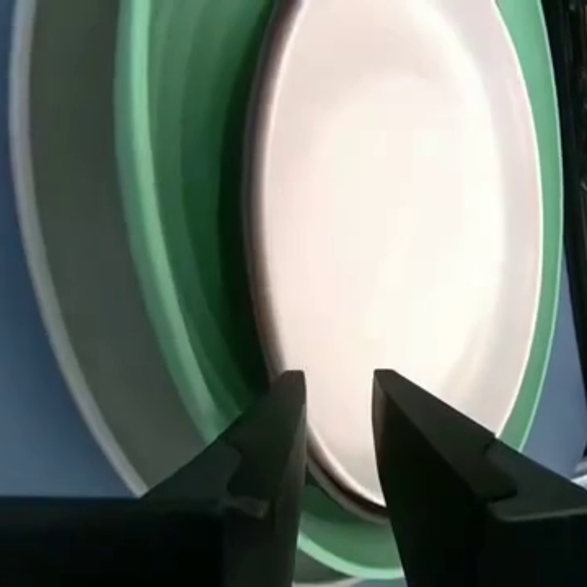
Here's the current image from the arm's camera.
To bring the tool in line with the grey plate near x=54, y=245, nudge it left.
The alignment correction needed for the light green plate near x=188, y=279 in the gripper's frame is 3.1 cm to the left and 2.1 cm up.
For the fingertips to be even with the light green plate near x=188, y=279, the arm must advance 1.0 cm.
